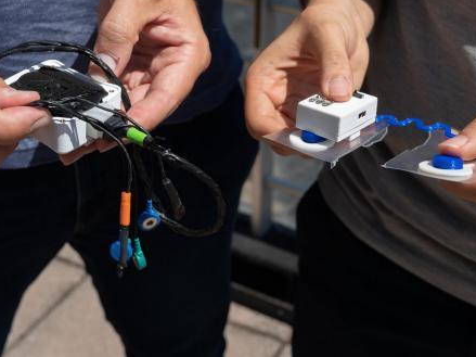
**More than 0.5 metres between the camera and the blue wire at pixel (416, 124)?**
yes

